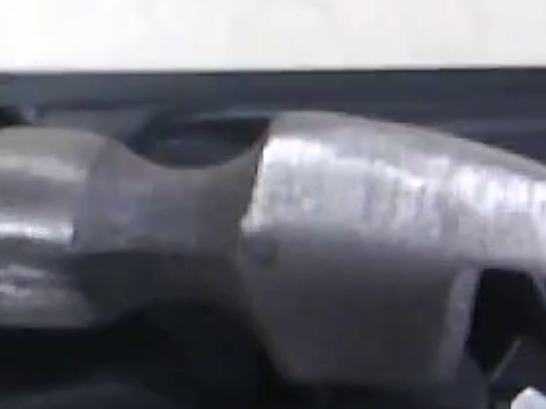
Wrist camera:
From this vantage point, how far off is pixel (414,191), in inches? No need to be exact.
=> 4 in
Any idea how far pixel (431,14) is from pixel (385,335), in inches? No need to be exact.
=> 4 in
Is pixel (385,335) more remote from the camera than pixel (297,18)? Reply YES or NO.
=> NO
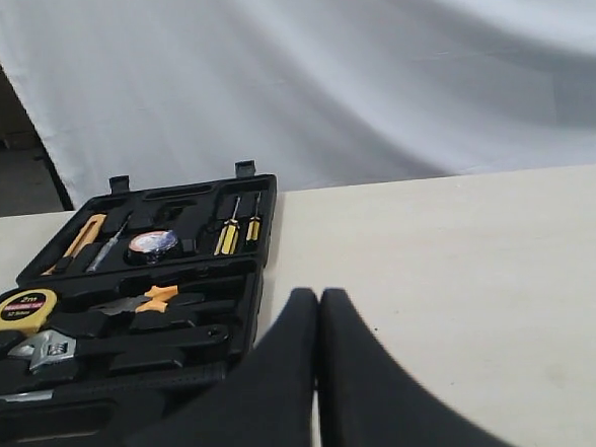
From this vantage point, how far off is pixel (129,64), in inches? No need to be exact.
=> 29 in
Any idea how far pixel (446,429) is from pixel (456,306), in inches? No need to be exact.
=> 16 in
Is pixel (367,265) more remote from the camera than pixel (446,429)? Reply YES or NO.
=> YES
